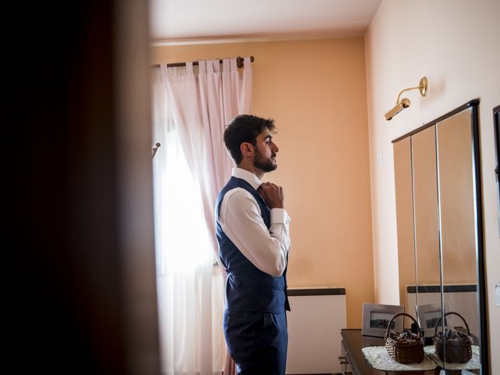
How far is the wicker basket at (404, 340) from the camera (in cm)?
181.5
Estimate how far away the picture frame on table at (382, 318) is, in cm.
233.8
